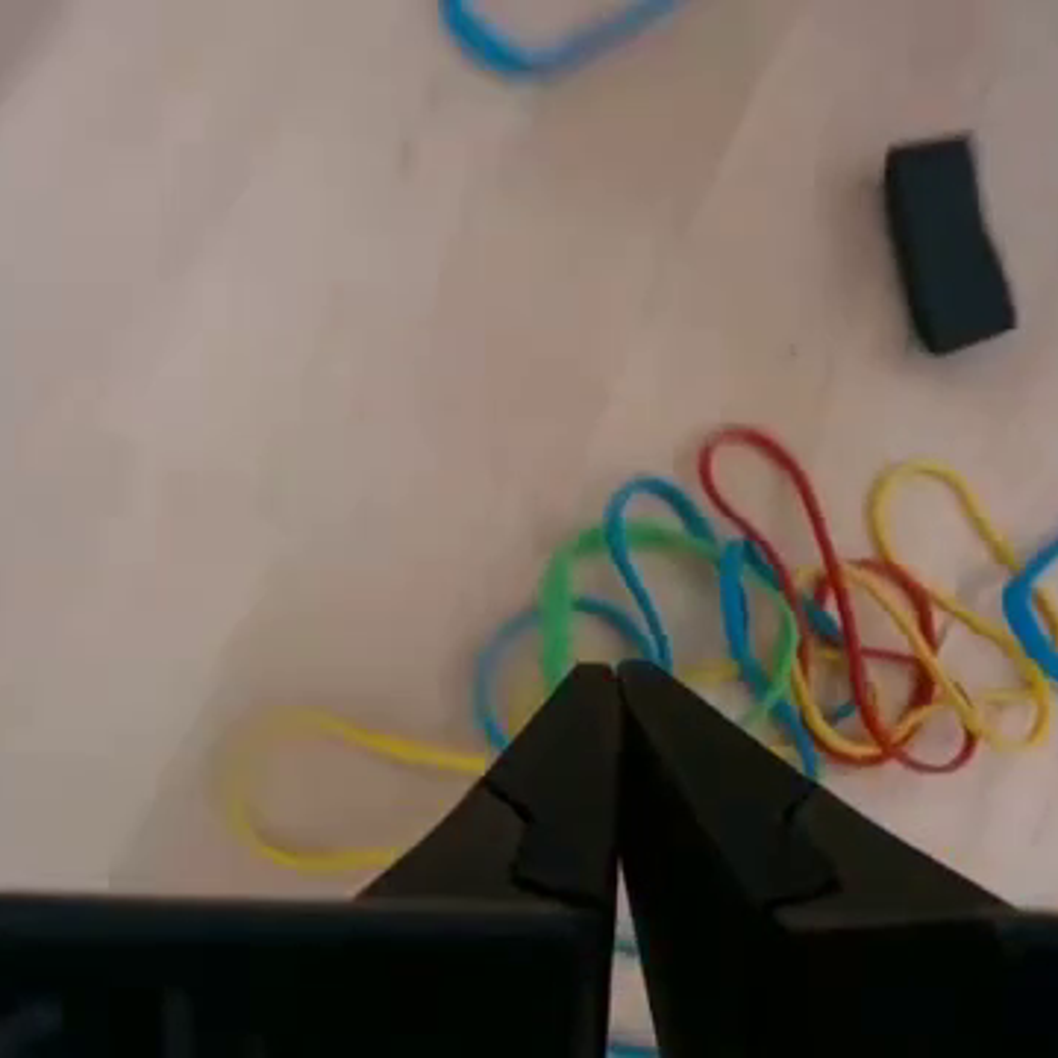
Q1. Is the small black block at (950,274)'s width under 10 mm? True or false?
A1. False

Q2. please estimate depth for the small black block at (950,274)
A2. 22.5 cm

